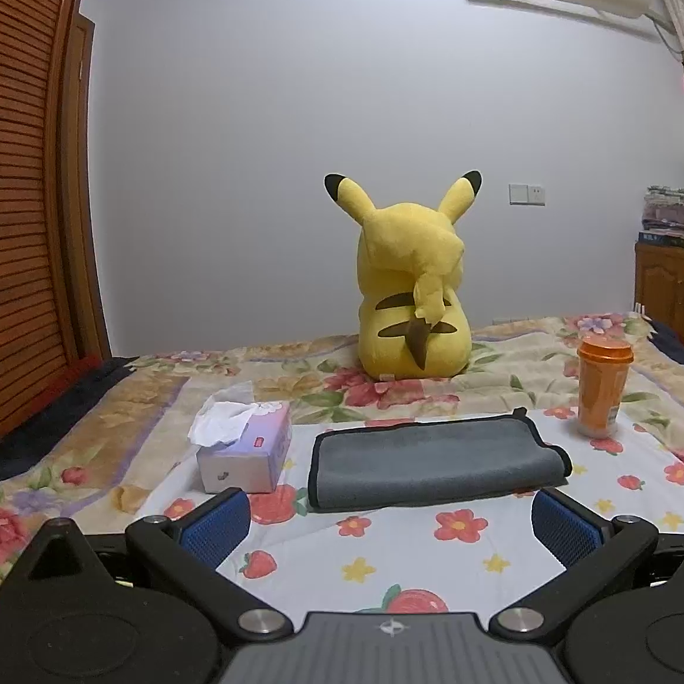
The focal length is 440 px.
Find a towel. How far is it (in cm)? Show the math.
Location: (438, 466)
Endpoints: (308, 476), (559, 447)
Span in pixels = sqrt((559 - 308)^2 + (476 - 447)^2) = 253 px
Real span: about 29.7 cm
Distance = focal length * real span / span in pixels = 440 * 29.7 / 253 = 51.7 cm
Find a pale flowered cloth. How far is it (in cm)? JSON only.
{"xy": [420, 566], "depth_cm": 37.4}
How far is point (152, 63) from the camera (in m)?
1.32
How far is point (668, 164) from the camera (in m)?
1.68
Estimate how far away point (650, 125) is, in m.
1.61
